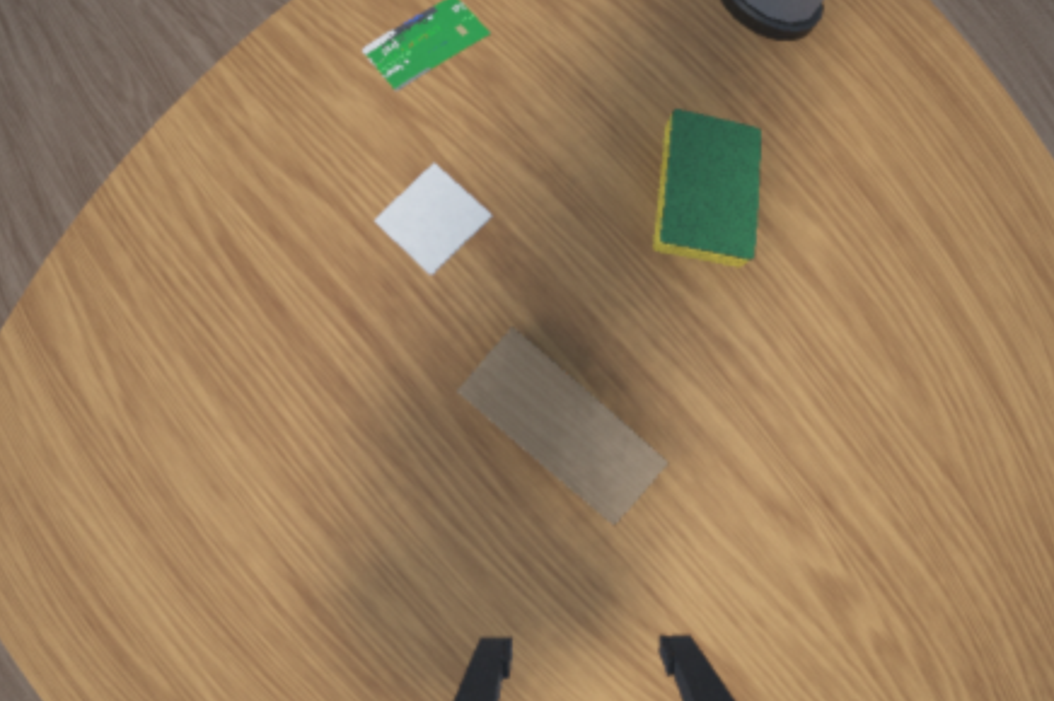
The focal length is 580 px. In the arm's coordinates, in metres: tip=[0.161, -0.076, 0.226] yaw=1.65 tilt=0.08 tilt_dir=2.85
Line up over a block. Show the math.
Block: pixel (562, 426)
Going straight down, the gripper lands at: (555, 500)
Error right in the image ≈ 0.003 m
Error up in the image ≈ 0.051 m
Image right, in the arm's axes = (cos(yaw), sin(yaw)) = (cos(1.65), sin(1.65)) = (-0.079, 0.997)
Image up, in the arm's axes = (-sin(yaw), cos(yaw)) = (-0.997, -0.079)
Move = error right * image right + error up * image up = 0.003 * (-0.079, 0.997) + 0.051 * (-0.997, -0.079) = (-0.051, -0.001) m
Target = tip + move = (0.161, -0.076) + (-0.051, -0.001) = (0.110, -0.077) m
Length of the move = sqrt((-0.051)^2 + (-0.001)^2) = 0.051 m
Lined up to begin with (within 0.02 m)? 0.051 >= 0.02, so no
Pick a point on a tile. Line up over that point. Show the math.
Tile: pixel (433, 218)
Going straight down, the gripper lands at: (555, 500)
Error right in the image ≈ -0.082 m
Error up in the image ≈ 0.190 m
Image right, in the arm's axes = (cos(yaw), sin(yaw)) = (cos(1.65), sin(1.65)) = (-0.079, 0.997)
Image up, in the arm's axes = (-sin(yaw), cos(yaw)) = (-0.997, -0.079)
Move = error right * image right + error up * image up = -0.082 * (-0.079, 0.997) + 0.190 * (-0.997, -0.079) = (-0.183, -0.097) m
Target = tip + move = (0.161, -0.076) + (-0.183, -0.097) = (-0.022, -0.173) m
Length of the move = sqrt((-0.183)^2 + (-0.097)^2) = 0.207 m
Lined up to begin with (within 0.02 m)? 0.207 >= 0.02, so no
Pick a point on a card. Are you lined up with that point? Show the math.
Card: pixel (426, 42)
Going straight down, the gripper lands at: (555, 500)
Error right in the image ≈ -0.096 m
Error up in the image ≈ 0.341 m
Image right, in the arm's axes = (cos(yaw), sin(yaw)) = (cos(1.65), sin(1.65)) = (-0.079, 0.997)
Image up, in the arm's axes = (-sin(yaw), cos(yaw)) = (-0.997, -0.079)
Move = error right * image right + error up * image up = -0.096 * (-0.079, 0.997) + 0.341 * (-0.997, -0.079) = (-0.332, -0.123) m
Target = tip + move = (0.161, -0.076) + (-0.332, -0.123) = (-0.171, -0.199) m
Length of the move = sqrt((-0.332)^2 + (-0.123)^2) = 0.354 m
Lined up (within 0.02 m)? 0.354 >= 0.02, so no
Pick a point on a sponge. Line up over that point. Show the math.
Sponge: pixel (709, 189)
Going straight down, the gripper lands at: (555, 500)
Error right in the image ≈ 0.101 m
Error up in the image ≈ 0.207 m
Image right, in the arm's axes = (cos(yaw), sin(yaw)) = (cos(1.65), sin(1.65)) = (-0.079, 0.997)
Image up, in the arm's axes = (-sin(yaw), cos(yaw)) = (-0.997, -0.079)
Move = error right * image right + error up * image up = 0.101 * (-0.079, 0.997) + 0.207 * (-0.997, -0.079) = (-0.214, 0.084) m
Target = tip + move = (0.161, -0.076) + (-0.214, 0.084) = (-0.053, 0.008) m
Length of the move = sqrt((-0.214)^2 + 0.084^2) = 0.230 m
Lined up to begin with (within 0.02 m)? 0.230 >= 0.02, so no
